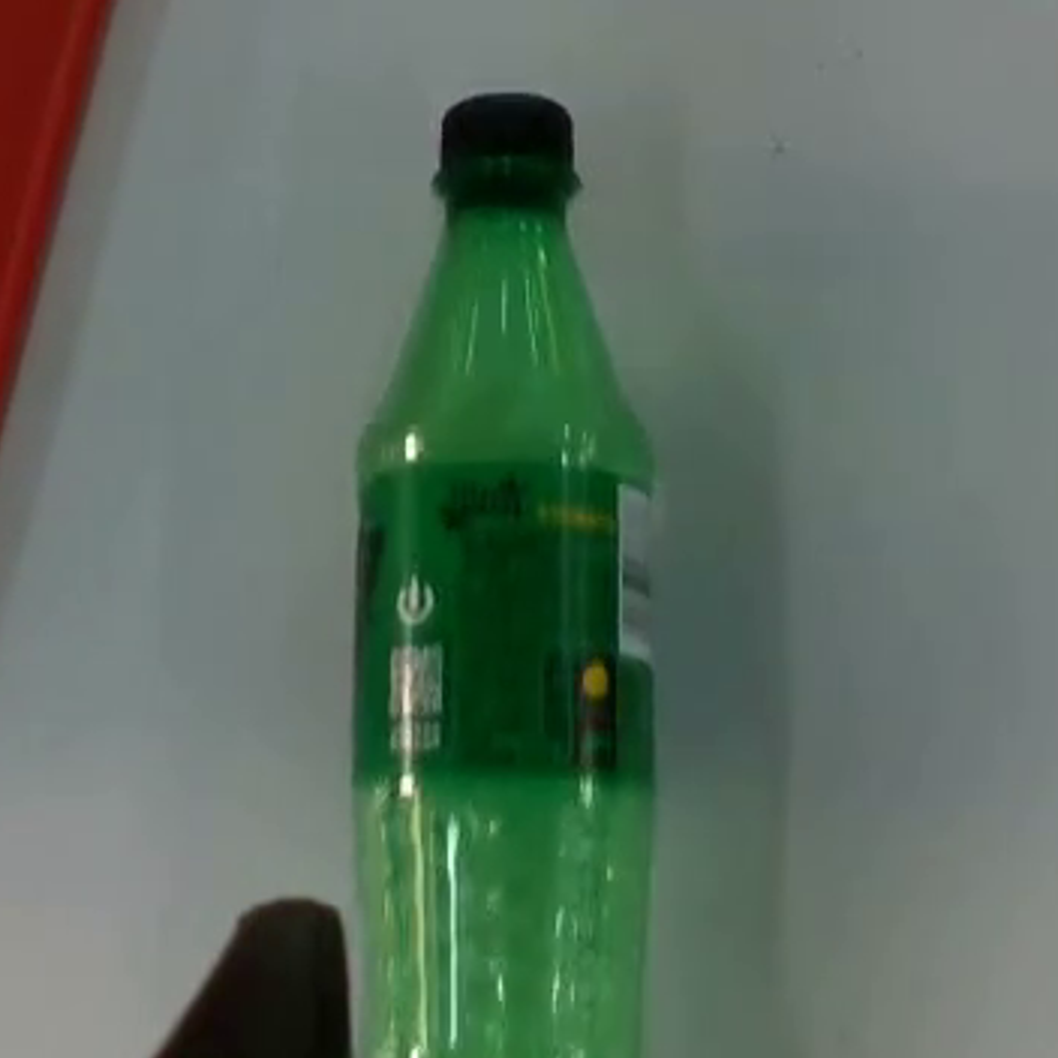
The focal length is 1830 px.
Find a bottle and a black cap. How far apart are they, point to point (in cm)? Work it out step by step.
Bottle: pixel (506, 473), depth ≈ 35.2 cm
Black cap: pixel (506, 124), depth ≈ 38.8 cm
Gap in the image plane ≈ 7.5 cm
Depth gap = 38.8 - 35.2 = 3.6 cm
Distance = √(gap in the image plane² + depth gap²) = √(7.5² + 3.6²) = 8.3 cm
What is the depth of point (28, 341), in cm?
42.7
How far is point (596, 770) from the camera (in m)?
0.343
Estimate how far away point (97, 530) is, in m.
0.416
